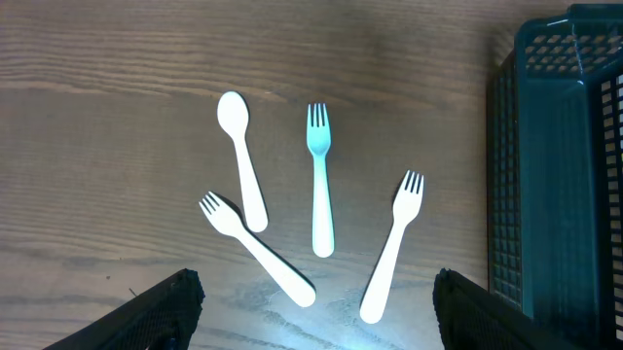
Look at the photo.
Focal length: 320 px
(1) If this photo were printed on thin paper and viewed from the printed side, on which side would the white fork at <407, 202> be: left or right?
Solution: Right
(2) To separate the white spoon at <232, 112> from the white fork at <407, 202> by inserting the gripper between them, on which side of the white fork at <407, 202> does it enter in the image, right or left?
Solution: Left
